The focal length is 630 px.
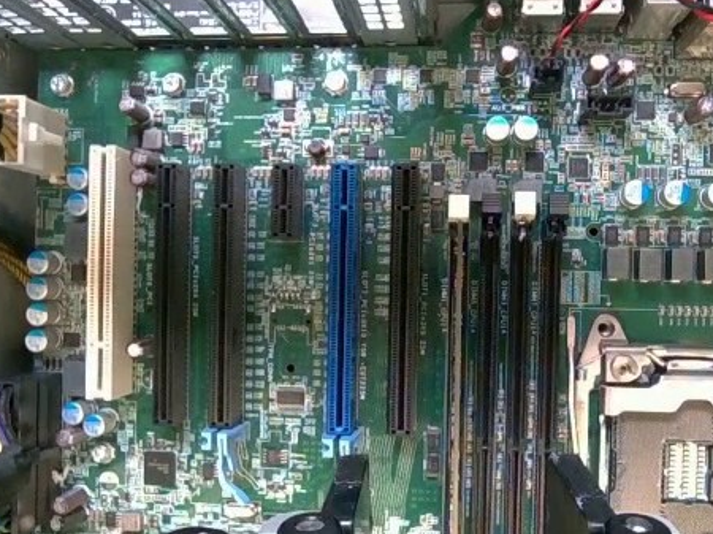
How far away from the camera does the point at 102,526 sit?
0.228 meters

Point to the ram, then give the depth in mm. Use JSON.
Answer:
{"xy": [457, 398], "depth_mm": 206}

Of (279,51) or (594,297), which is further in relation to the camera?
(279,51)

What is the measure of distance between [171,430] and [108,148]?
9.9 centimetres

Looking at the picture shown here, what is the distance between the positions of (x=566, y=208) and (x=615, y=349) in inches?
1.97

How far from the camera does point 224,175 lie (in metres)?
0.217

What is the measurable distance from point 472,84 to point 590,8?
52mm

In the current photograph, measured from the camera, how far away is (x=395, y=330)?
0.682ft

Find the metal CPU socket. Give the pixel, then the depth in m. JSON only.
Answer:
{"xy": [686, 436], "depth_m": 0.193}

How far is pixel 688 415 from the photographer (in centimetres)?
19.3

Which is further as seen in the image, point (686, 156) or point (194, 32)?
point (194, 32)

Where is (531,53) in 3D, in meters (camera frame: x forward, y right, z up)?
(0.208, 0.059, 0.072)

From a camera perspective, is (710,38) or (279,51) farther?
(279,51)

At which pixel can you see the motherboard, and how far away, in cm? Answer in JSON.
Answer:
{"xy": [284, 305], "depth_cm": 22.0}

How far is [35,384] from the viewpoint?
21.9 cm

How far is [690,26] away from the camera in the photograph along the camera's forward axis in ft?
0.610

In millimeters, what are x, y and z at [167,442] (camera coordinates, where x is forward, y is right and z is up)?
(225, -67, -63)

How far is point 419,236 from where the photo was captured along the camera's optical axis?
0.210 m

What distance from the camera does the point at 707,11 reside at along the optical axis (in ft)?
0.566

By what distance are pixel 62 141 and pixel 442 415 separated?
16.4 cm
